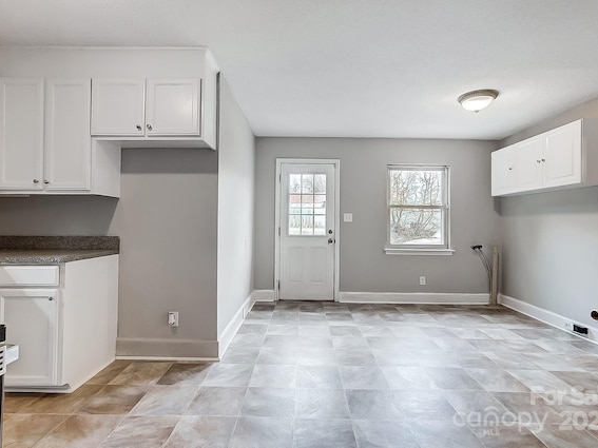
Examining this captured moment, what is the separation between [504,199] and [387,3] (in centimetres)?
394

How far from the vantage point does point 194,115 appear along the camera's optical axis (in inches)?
102

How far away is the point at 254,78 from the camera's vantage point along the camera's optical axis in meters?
3.10

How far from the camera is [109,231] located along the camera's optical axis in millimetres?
2857

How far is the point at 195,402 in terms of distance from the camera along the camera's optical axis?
2.17 m

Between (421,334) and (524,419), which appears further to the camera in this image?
(421,334)

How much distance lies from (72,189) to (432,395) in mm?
2853

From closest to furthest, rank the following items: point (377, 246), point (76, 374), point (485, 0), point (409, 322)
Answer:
point (485, 0) → point (76, 374) → point (409, 322) → point (377, 246)

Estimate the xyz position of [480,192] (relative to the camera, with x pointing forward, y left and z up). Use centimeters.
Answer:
(509, -259, 45)

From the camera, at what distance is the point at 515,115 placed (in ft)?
13.1

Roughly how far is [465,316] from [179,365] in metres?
3.31

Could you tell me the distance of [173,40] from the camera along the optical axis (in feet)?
8.24

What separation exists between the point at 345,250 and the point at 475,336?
2.04 m

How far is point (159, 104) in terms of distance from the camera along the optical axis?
8.57ft

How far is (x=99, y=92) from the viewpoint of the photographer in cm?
261

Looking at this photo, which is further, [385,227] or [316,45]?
[385,227]

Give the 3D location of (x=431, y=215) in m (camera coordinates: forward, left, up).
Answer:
(5.17, -1.93, 0.12)

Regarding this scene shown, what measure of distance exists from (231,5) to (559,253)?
4070mm

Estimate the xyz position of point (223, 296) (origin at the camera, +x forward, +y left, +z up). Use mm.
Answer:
(3087, 654, -628)

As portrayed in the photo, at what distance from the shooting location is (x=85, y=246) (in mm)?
2837

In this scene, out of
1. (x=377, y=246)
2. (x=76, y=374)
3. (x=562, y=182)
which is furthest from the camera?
(x=377, y=246)

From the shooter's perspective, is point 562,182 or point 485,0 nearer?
point 485,0

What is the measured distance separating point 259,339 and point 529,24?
10.3ft
